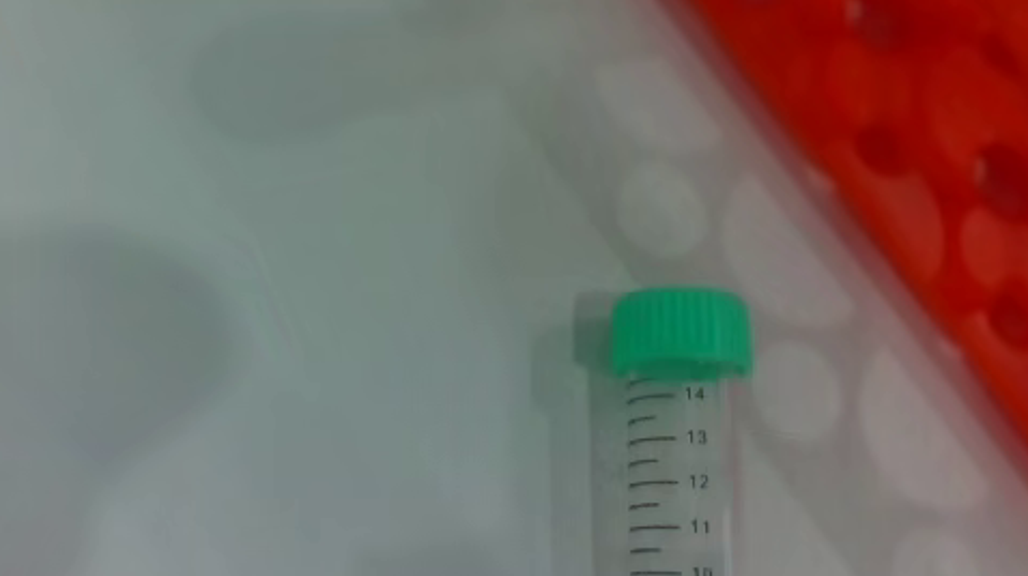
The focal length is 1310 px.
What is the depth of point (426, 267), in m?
0.199
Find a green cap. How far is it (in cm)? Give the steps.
Position in the image: (674, 334)
Endpoints: (614, 334), (751, 334)
Span in pixels = 751 - 614 = 137 px
Actual span: about 2.0 cm
Depth = focal length * actual span / span in pixels = 1310 * 2.0 / 137 = 19.1 cm
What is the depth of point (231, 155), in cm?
19.5
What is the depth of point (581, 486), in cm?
19.2
